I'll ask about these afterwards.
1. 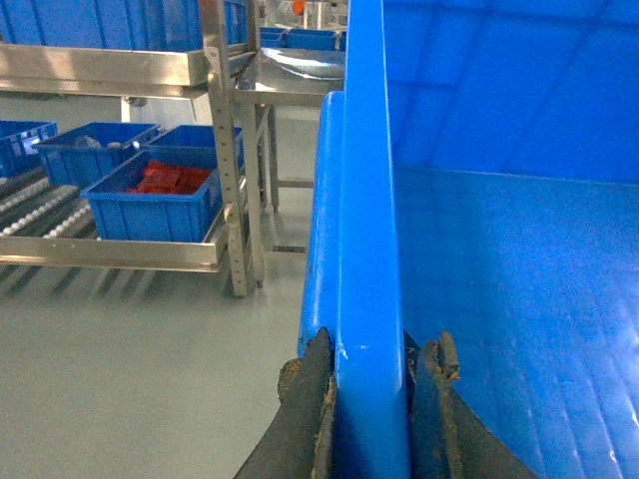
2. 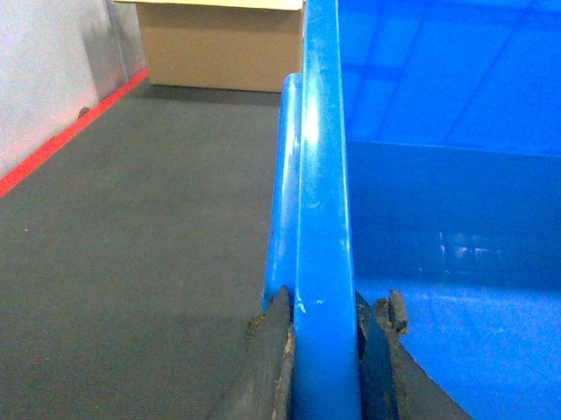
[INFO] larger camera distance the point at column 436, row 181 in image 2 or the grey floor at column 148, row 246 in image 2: the grey floor at column 148, row 246 in image 2
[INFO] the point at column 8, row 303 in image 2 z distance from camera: 0.43 m
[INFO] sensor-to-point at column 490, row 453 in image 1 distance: 0.06 m
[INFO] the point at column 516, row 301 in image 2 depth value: 0.27 m
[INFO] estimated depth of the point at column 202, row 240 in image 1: 1.28 m
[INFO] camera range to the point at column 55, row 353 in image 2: 0.38 m
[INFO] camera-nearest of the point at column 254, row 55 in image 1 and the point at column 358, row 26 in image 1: the point at column 358, row 26 in image 1
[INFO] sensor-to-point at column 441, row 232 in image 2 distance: 0.30 m
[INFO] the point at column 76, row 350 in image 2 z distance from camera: 0.38 m
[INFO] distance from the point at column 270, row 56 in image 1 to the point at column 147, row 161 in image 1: 0.62 m
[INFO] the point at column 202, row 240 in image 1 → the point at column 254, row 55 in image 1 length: 0.77 m
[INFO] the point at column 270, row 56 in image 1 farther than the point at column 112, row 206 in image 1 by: 0.32 m
